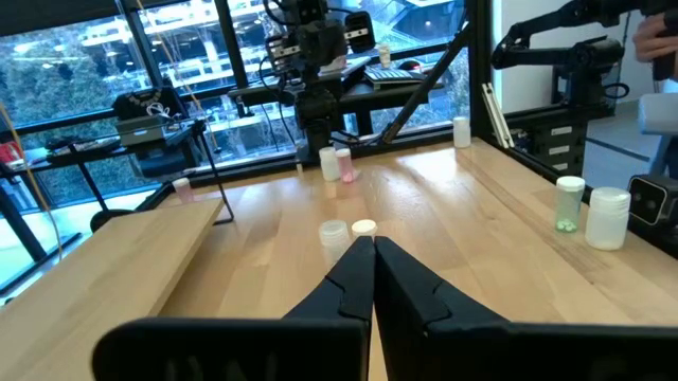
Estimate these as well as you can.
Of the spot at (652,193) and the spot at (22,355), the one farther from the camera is the spot at (652,193).
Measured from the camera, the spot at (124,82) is 2.823m away.
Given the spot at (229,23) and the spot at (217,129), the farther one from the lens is the spot at (217,129).
